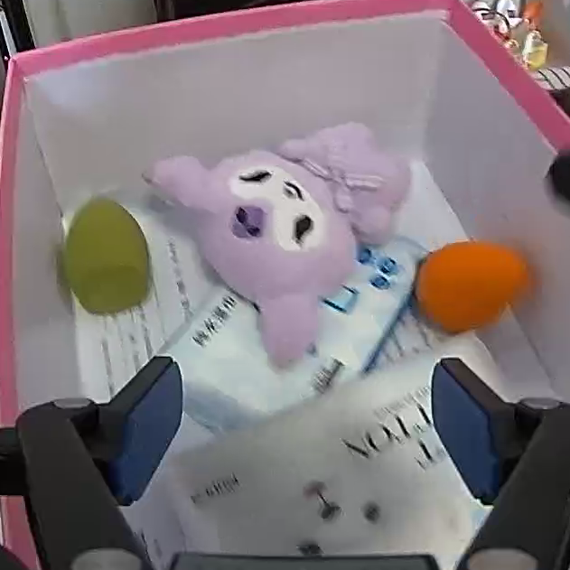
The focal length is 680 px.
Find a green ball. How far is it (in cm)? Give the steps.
Position in the image: (107, 258)
Endpoints: (92, 200), (117, 312)
Size in pixels = sqrt((117 - 92)^2 + (312 - 200)^2) = 115 px
Actual size: about 5.4 cm
Distance = focal length * actual size / size in pixels = 680 * 5.4 / 115 = 31.9 cm
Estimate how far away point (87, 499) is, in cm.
7.6
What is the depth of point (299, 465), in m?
0.23
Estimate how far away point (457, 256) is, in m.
0.28
